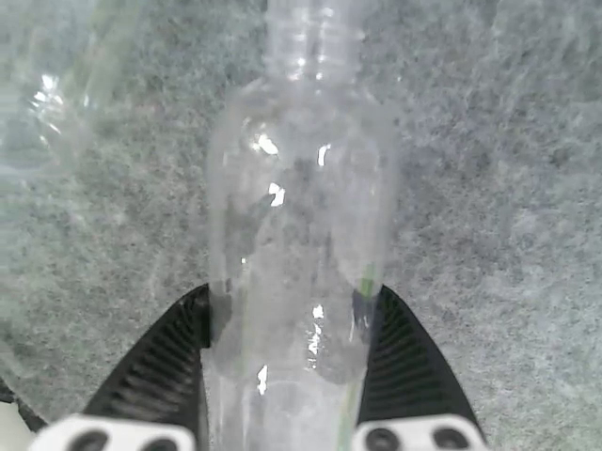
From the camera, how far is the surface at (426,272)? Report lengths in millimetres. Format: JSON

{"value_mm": 142}

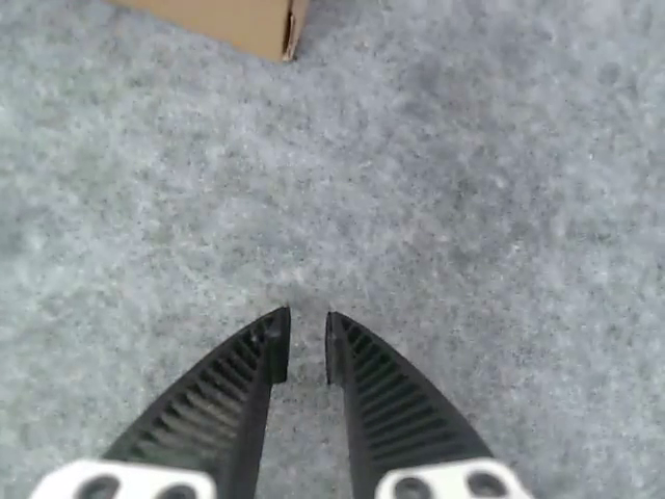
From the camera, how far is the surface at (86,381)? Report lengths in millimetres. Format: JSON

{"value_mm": 121}

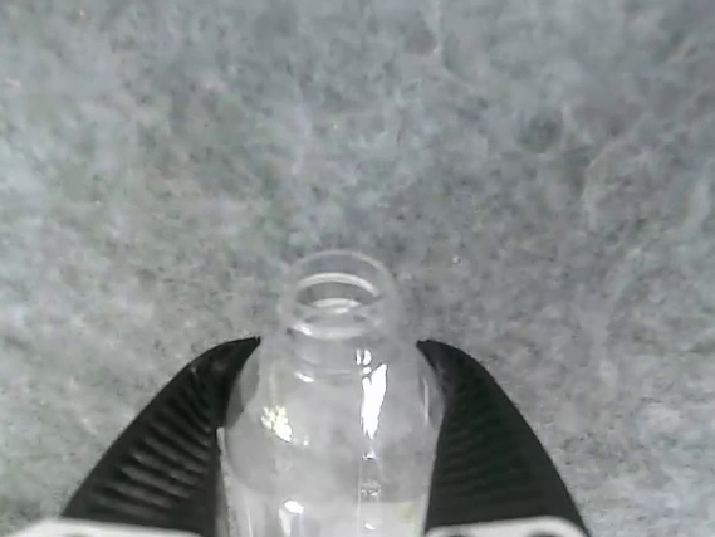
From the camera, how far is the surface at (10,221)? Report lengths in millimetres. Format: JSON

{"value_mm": 124}

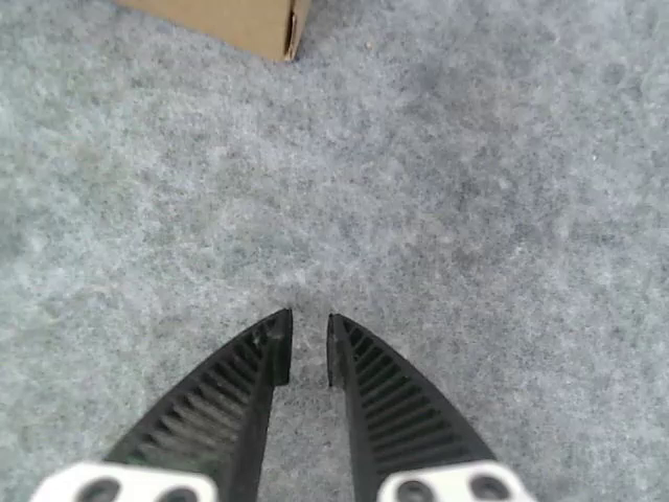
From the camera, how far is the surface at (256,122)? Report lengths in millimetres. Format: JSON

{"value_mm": 134}

